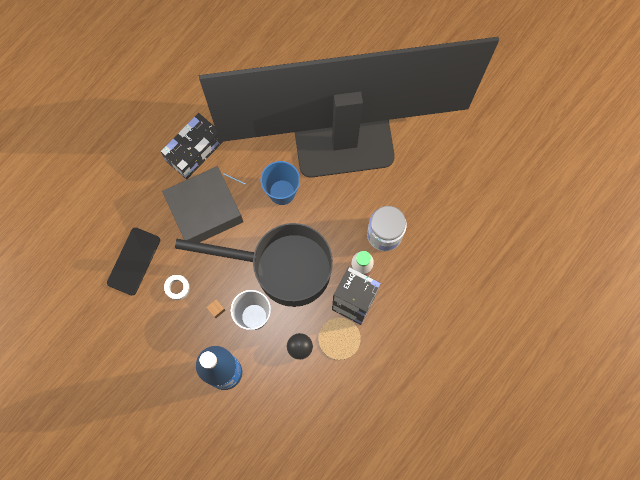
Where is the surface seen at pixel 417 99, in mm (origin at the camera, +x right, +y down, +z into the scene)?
(205, -296, 1839)

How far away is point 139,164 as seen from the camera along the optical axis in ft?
6.587

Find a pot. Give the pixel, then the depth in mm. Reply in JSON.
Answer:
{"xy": [282, 262], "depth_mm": 1952}

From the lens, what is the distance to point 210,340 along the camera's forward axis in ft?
6.289

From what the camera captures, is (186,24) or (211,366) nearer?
(211,366)

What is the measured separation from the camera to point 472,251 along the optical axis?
196.2cm

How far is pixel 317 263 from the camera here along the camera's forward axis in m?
1.952

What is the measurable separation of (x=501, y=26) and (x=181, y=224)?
893mm

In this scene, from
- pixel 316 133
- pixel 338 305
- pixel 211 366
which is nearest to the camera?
pixel 211 366

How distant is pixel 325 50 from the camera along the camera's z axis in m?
2.072

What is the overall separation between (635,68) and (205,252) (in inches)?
43.19

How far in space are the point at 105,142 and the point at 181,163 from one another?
21.6cm

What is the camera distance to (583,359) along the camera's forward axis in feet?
6.261

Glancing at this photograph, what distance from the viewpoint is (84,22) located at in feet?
6.848

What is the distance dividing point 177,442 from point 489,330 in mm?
718

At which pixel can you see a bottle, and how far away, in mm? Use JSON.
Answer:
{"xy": [218, 368], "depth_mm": 1669}

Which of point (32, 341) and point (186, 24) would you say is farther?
point (186, 24)

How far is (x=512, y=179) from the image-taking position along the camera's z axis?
6.563 feet

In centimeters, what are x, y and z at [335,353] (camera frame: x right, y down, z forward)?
(3.4, 24.7, 190.7)
